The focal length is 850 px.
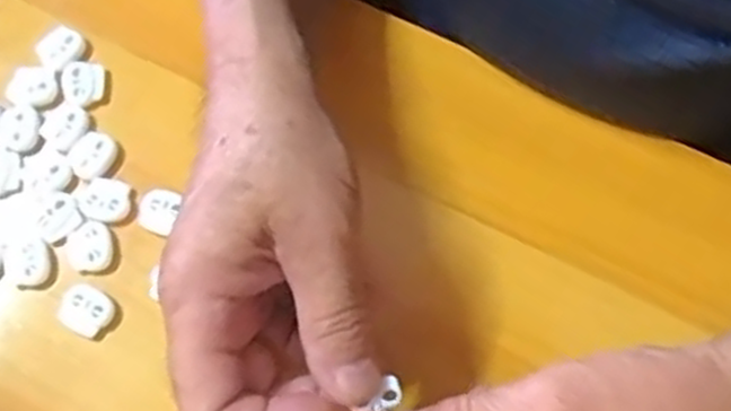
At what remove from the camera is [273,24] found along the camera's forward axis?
0.305 metres

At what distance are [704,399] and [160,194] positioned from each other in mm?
236

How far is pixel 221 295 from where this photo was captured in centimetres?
27.6

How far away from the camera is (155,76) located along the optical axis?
0.422 meters

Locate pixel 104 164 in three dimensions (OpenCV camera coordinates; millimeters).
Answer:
(-117, -18, 379)

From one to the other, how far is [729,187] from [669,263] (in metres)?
0.043

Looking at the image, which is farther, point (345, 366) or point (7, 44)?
point (7, 44)

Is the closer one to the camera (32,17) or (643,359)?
(643,359)

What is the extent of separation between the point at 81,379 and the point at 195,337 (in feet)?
0.352

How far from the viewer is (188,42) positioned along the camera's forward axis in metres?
0.427

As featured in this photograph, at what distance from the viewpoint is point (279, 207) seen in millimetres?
277

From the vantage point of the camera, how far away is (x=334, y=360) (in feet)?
0.928

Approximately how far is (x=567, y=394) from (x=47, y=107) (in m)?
0.271

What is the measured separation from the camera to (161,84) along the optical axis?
16.64 inches

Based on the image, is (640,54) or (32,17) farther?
(32,17)

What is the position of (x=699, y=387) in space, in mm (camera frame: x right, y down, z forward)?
(100, 54, 251)

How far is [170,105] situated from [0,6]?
0.307 ft

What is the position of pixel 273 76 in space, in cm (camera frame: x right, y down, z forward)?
(-3.2, -4.5, 29.3)

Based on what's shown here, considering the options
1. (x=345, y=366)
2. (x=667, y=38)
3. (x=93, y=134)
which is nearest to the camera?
(x=345, y=366)

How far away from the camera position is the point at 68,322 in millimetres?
356

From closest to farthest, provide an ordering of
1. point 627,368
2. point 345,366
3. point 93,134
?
point 627,368 < point 345,366 < point 93,134

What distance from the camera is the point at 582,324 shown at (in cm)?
35.4

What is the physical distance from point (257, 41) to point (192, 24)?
0.473 feet
